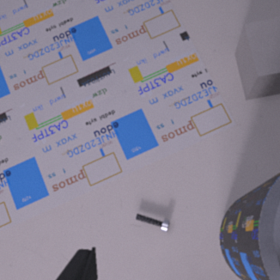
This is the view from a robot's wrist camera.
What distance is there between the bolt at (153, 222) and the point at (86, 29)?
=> around 163 mm
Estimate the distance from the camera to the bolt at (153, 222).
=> around 232 mm
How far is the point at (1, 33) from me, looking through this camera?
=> around 293 mm
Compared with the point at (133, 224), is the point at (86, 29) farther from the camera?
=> yes
